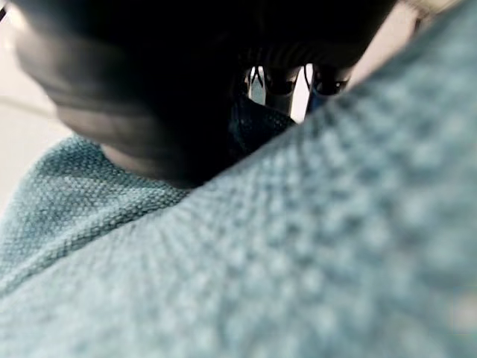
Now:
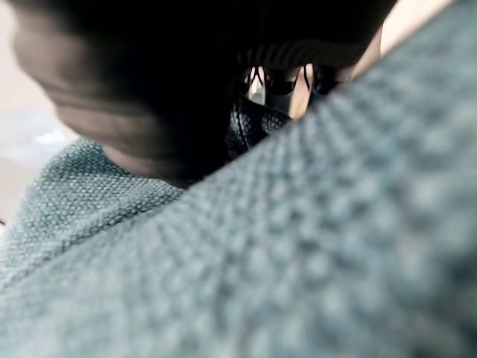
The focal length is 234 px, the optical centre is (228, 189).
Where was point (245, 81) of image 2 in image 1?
on the gripper
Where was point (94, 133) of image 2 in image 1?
on the gripper
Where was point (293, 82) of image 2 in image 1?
on the gripper
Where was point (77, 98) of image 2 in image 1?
on the gripper
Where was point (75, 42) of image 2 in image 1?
on the gripper
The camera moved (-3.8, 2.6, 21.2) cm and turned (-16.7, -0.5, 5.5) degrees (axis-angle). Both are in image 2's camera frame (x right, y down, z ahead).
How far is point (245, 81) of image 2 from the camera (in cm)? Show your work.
Same point in image 1: it moves with the camera, so can't triangulate
Depth by eye ≈ 10.0 cm
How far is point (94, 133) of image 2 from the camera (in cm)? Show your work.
Same point in image 1: it moves with the camera, so can't triangulate
Depth by eye ≈ 5.8 cm
